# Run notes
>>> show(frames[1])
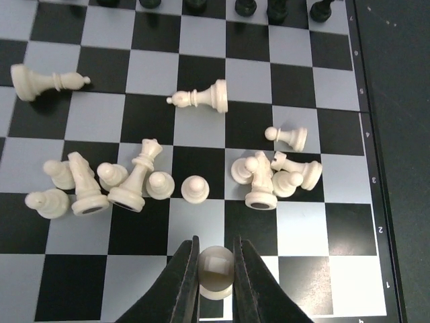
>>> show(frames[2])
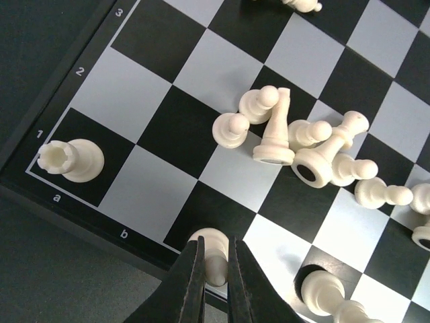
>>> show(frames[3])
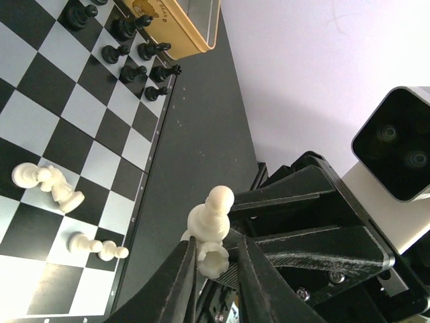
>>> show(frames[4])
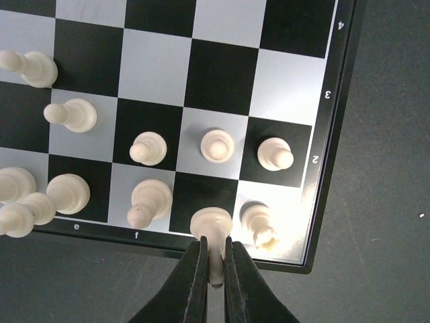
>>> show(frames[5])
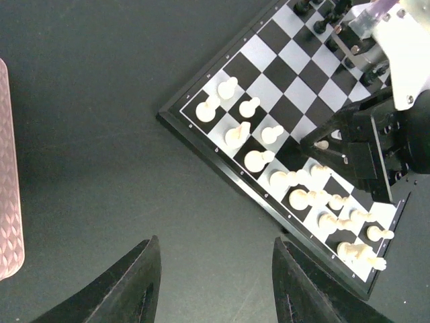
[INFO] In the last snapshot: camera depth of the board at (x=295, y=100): 0.28 m
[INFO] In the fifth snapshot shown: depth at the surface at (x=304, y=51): 0.30 m
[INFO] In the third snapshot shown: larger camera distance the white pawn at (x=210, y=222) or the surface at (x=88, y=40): the surface at (x=88, y=40)
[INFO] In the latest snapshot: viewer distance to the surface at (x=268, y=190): 0.25 m
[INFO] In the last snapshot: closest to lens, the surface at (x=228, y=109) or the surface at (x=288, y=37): the surface at (x=228, y=109)
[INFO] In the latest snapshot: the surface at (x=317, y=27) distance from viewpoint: 0.31 m
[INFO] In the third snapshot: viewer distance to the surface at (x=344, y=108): 0.56 m
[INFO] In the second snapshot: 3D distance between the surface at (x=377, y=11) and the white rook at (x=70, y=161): 0.16 m
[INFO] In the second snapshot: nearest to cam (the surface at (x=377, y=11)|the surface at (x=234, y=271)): the surface at (x=234, y=271)
